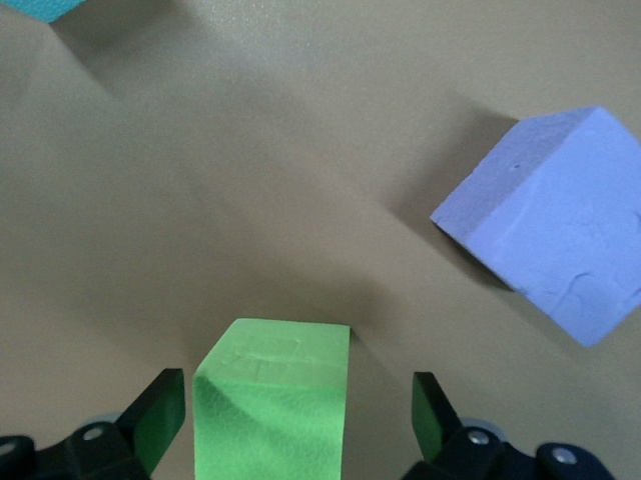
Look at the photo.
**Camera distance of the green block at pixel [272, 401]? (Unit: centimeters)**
14.1 centimeters

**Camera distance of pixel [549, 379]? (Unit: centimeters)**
19.7 centimeters

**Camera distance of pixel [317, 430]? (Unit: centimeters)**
14.2 centimeters

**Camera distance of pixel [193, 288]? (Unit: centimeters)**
20.3 centimeters

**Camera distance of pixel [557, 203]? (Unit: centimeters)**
12.3 centimeters

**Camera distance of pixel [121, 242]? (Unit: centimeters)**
20.1 centimeters

